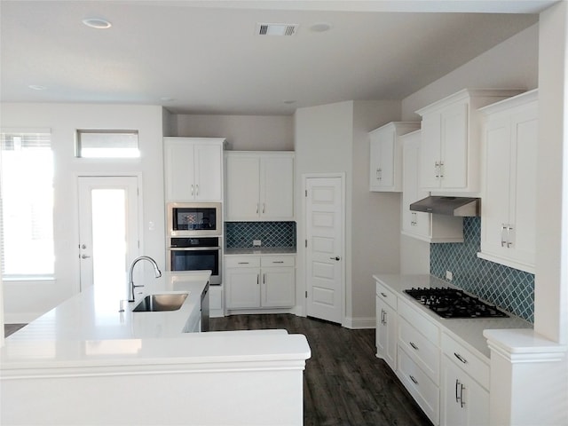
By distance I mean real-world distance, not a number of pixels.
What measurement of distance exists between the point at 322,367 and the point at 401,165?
2.30 m

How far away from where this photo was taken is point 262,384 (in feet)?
5.78

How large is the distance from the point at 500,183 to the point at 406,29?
1303 millimetres

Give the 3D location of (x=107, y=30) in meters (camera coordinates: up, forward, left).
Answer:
(1.33, 3.04, 1.29)

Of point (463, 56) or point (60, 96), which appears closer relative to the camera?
point (463, 56)

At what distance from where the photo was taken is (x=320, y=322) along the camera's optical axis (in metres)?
5.70

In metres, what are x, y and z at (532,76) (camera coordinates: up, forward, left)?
(0.95, 2.90, -1.74)

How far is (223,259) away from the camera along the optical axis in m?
5.95

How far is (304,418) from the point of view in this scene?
10.8ft

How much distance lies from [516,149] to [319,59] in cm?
191

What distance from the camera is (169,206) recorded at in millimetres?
5832

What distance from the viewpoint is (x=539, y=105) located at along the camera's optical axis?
217 centimetres

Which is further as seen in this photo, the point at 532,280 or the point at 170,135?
the point at 170,135

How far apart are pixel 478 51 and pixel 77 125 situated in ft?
16.1

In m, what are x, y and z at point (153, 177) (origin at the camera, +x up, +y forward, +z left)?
(0.49, 5.76, 1.80)

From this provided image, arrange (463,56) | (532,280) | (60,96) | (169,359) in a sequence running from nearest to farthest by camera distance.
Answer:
1. (169,359)
2. (532,280)
3. (463,56)
4. (60,96)

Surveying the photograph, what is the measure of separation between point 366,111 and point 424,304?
9.43 feet

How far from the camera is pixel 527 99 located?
2393 millimetres

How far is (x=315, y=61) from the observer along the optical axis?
378 cm

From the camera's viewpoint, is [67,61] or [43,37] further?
[67,61]

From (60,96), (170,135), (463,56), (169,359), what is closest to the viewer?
(169,359)

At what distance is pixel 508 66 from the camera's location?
3170 millimetres

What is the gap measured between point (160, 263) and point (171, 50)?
3.24m
